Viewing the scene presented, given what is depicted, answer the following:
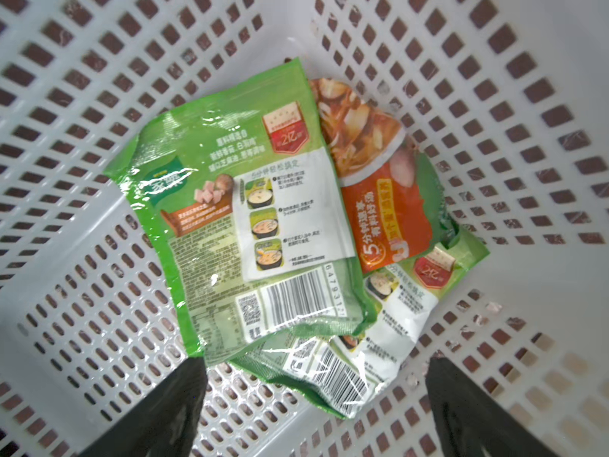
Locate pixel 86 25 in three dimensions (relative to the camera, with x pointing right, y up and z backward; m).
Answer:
(-0.081, 0.071, -0.098)

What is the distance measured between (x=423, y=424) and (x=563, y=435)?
61 mm

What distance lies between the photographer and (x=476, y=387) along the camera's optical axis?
0.242 ft

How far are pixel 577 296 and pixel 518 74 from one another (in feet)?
0.348

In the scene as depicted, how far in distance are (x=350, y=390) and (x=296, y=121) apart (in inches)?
6.19

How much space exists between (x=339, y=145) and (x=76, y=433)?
251 millimetres

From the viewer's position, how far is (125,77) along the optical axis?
0.122 m

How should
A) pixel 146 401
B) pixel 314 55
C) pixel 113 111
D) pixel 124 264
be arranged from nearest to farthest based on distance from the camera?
pixel 146 401, pixel 113 111, pixel 314 55, pixel 124 264

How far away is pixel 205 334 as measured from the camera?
16.3 cm

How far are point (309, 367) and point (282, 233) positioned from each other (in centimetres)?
8.3

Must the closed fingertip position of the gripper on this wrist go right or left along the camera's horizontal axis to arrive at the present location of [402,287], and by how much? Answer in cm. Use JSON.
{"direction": "right", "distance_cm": 5.6}

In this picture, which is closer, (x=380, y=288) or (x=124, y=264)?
(x=380, y=288)

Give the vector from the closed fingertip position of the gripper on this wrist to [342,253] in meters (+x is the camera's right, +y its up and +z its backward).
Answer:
(0.017, 0.036, -0.045)

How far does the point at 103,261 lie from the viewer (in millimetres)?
179

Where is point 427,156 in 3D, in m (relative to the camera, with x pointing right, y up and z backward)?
(0.069, 0.037, -0.139)

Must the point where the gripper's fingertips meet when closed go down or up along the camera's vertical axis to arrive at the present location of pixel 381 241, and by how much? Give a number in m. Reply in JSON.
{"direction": "up", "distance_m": 0.043}

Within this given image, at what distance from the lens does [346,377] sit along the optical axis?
6.27 inches

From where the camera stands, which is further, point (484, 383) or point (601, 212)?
point (484, 383)

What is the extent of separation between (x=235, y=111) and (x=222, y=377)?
16.8cm

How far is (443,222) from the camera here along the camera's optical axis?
0.453 ft

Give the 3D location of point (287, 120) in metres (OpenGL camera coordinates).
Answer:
(-0.009, 0.059, -0.151)

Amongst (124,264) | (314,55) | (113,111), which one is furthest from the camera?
(124,264)

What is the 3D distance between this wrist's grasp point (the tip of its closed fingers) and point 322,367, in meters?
0.075

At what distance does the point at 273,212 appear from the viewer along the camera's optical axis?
0.499ft

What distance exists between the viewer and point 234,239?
157 mm

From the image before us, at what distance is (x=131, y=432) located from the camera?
6.6 cm
